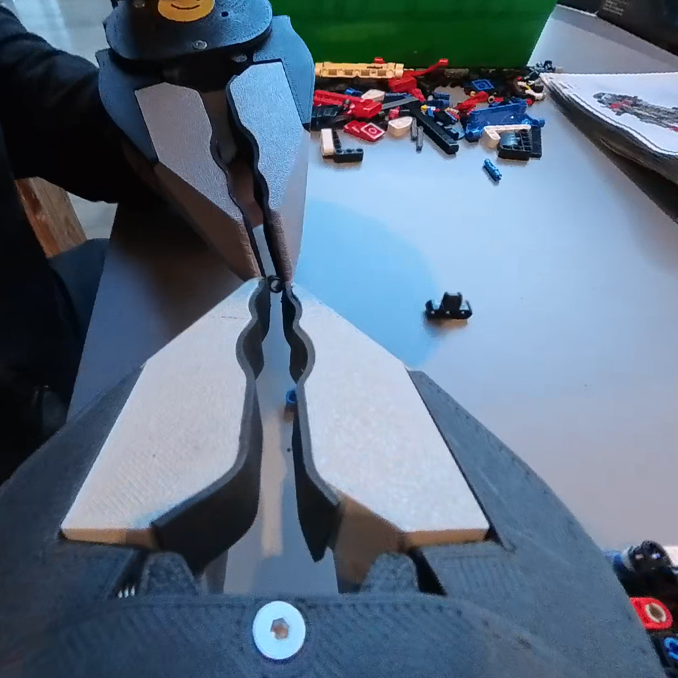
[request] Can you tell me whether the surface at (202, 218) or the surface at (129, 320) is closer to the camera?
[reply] The surface at (202, 218).
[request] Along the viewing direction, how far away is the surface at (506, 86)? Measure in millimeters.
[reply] Approximately 445mm.
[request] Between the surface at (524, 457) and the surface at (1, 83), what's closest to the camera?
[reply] The surface at (524, 457).
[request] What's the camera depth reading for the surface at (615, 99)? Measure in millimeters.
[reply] Approximately 421mm.
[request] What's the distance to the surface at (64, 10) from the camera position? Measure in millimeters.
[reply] Approximately 3021mm.
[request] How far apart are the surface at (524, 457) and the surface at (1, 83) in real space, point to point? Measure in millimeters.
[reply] Approximately 368mm.
